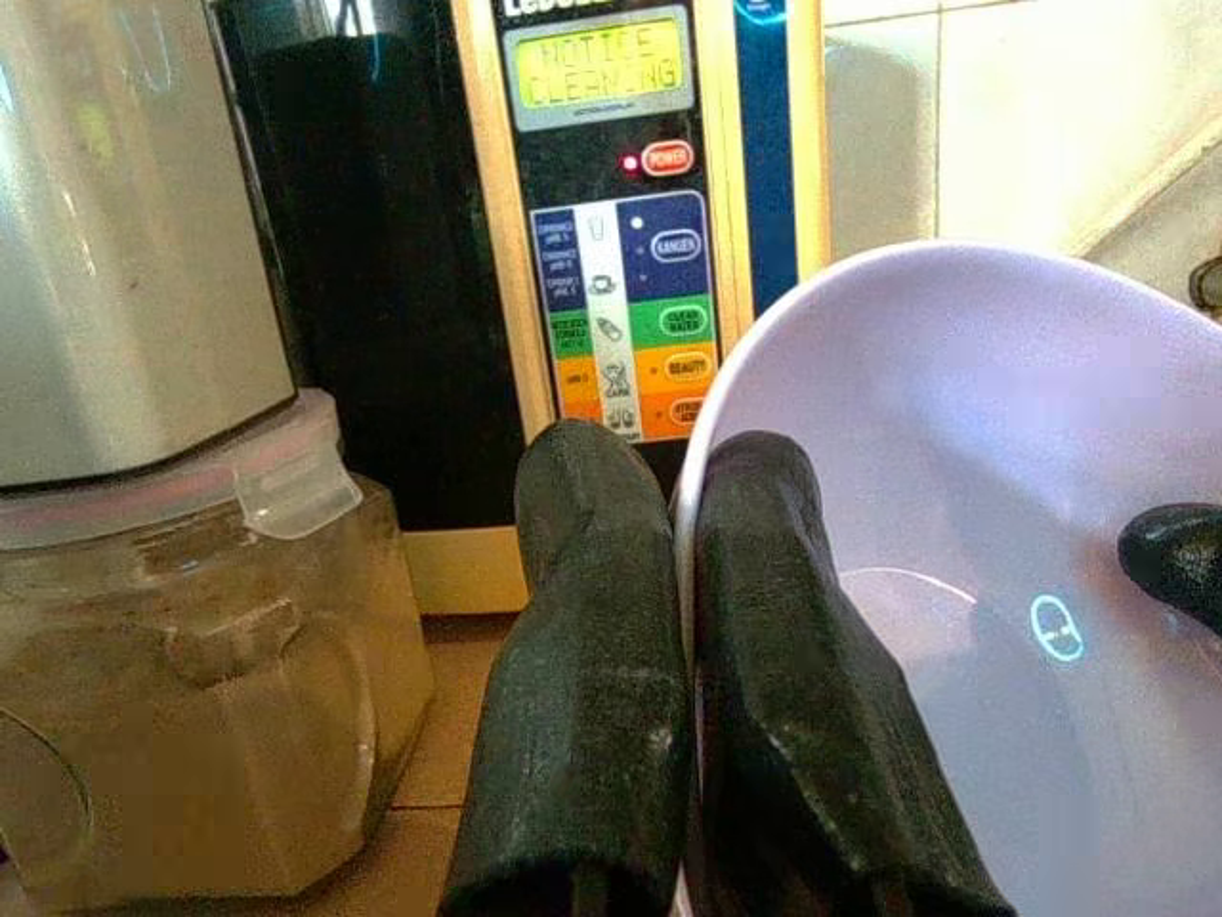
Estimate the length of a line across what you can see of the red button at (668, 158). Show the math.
True span ~ 2.0 cm
Edge pixels: (640, 158), (694, 158)
Span in pixels = 694 - 640 = 54 px
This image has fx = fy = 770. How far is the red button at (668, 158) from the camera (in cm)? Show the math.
Depth = focal length * true span / span in pixels = 770 * 2.0 / 54 = 28.5 cm
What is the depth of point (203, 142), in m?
0.229
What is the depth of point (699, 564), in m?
0.078
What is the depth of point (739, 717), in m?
0.058
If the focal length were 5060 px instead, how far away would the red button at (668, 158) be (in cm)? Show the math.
Depth = focal length * true span / span in pixels = 5060 * 2.0 / 54 = 187.4 cm
